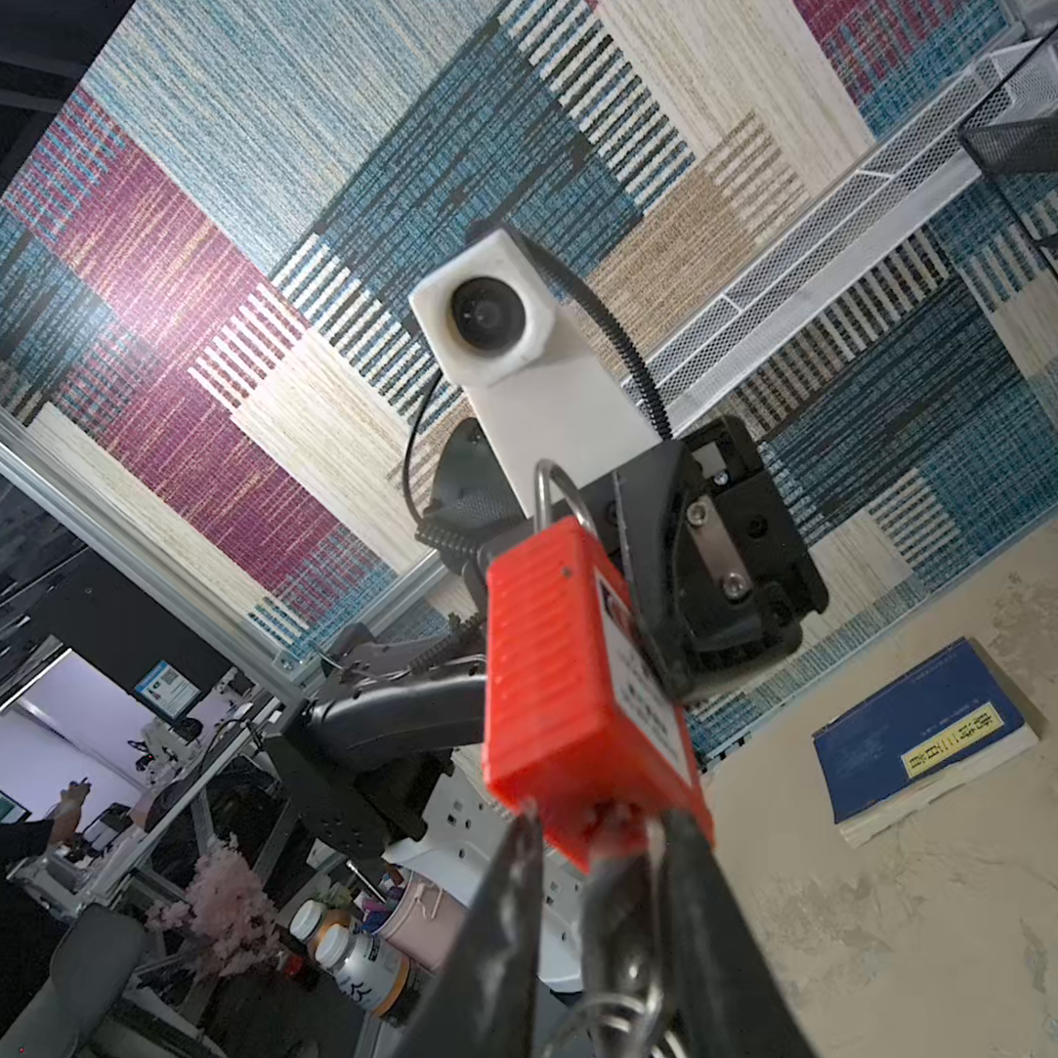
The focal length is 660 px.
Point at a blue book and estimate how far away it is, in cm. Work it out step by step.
Position in the image: (935, 730)
Edge pixels: (829, 792), (1001, 689)
Span in pixels = √((1001 - 829)² + (792 - 689)²) = 200 px
Actual span ≈ 18.0 cm
Depth = focal length · actual span / span in pixels = 660 · 18.0 / 200 = 59.4 cm
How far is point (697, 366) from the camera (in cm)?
63.7
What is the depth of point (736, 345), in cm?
61.7
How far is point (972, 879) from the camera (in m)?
0.511
